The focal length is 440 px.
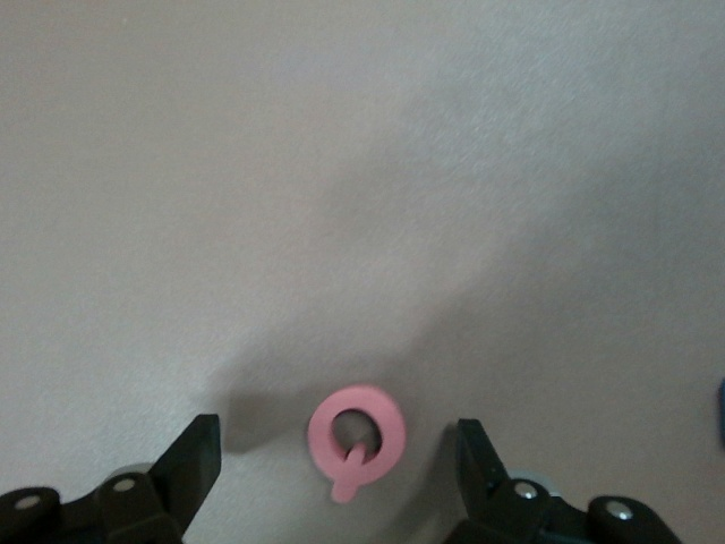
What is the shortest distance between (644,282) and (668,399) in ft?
0.133

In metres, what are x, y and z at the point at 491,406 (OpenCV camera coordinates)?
(0.043, 0.045, 0.151)

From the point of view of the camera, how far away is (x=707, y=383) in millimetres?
148

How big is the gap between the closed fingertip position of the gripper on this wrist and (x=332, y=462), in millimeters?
13

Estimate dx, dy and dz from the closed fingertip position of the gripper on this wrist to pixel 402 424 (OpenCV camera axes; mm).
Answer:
(23, -12, -14)

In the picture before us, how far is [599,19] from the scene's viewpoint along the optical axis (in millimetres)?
155

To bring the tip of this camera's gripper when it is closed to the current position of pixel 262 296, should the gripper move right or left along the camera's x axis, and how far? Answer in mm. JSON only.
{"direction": "left", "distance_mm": 27}

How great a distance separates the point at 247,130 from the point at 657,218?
0.486 feet

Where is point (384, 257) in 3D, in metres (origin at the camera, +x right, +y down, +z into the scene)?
(0.006, -0.007, 0.155)

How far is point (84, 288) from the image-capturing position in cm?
15.9

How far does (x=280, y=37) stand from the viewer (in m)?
0.159

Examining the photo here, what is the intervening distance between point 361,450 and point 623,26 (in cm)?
17.6

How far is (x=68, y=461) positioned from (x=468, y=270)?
6.24 inches

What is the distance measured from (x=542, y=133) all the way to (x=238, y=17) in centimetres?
11.8

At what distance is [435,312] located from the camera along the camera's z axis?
0.503 ft

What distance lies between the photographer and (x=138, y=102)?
16.1 cm

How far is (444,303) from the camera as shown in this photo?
0.503 feet

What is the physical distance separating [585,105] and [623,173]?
0.028 m

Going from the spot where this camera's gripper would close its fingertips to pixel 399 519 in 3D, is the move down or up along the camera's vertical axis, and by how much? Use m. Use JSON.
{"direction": "down", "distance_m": 0.022}

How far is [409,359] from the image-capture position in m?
0.153

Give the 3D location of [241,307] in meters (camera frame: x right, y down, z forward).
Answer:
(-0.044, 0.011, 0.156)

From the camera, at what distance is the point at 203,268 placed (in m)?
0.157
